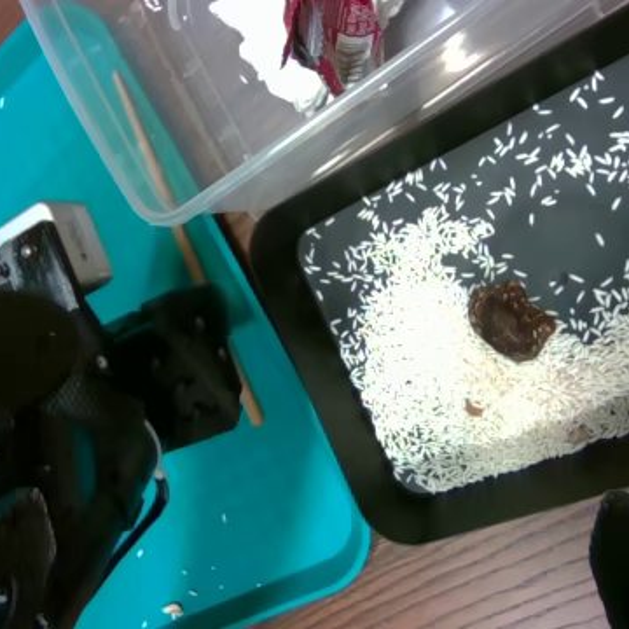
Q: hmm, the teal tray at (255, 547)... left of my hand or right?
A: left
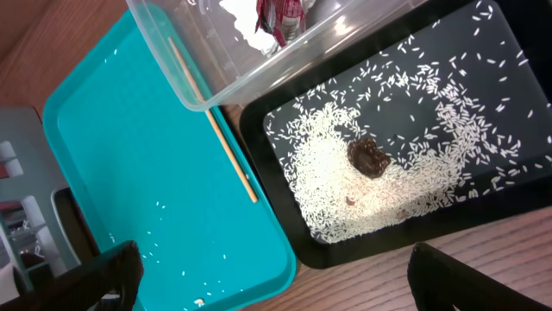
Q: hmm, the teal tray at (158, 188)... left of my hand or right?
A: left
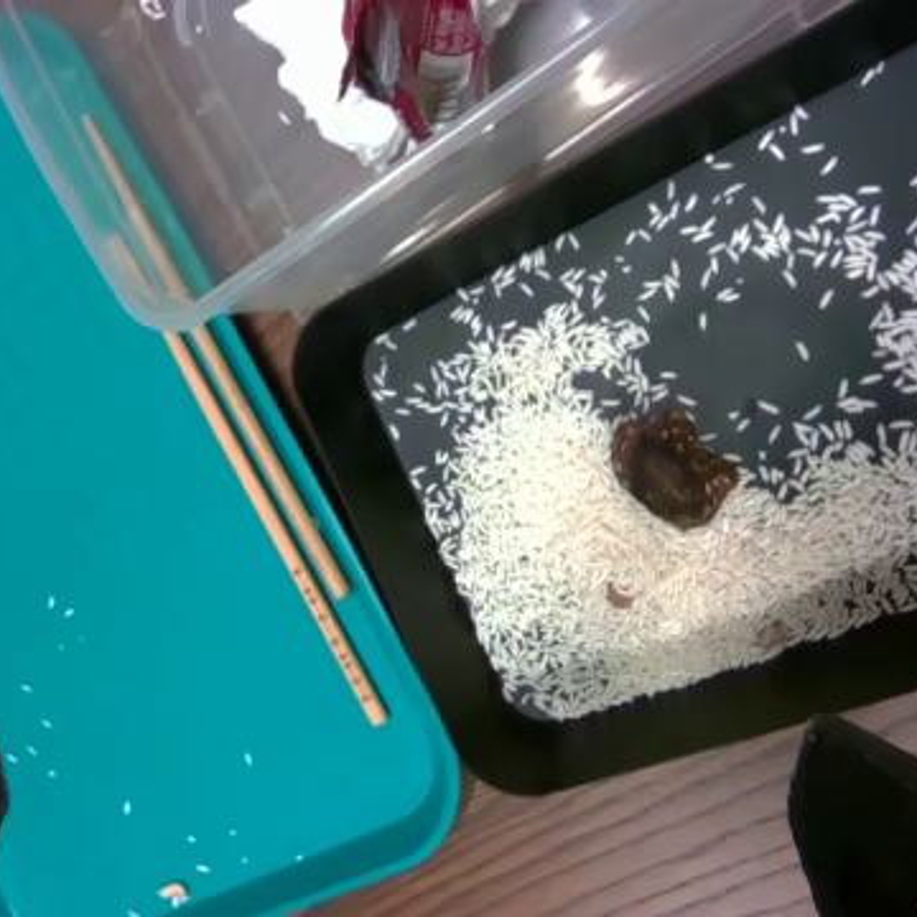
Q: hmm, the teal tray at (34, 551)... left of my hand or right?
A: left
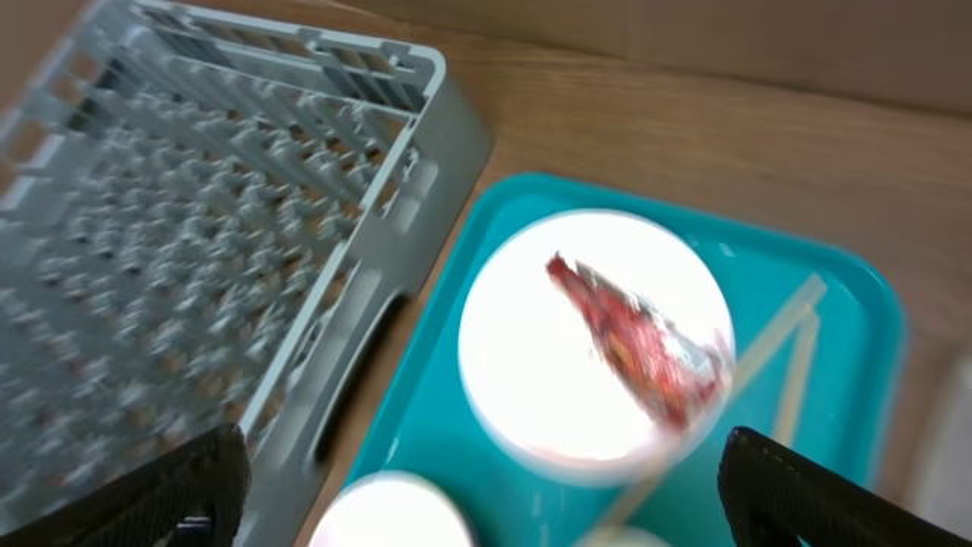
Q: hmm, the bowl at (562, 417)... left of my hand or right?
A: right
